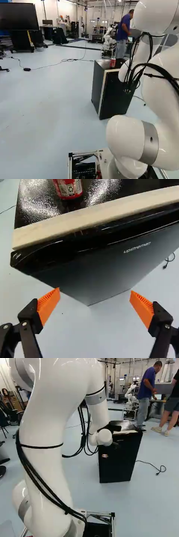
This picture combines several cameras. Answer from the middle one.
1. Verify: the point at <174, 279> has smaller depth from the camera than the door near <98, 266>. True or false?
False.
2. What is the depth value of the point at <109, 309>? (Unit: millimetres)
808 millimetres.
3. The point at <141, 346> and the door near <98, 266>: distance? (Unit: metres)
0.863 metres.
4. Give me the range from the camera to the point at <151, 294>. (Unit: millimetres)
831 millimetres.
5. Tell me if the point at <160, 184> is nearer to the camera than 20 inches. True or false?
True.
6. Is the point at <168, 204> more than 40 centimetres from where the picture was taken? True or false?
False.
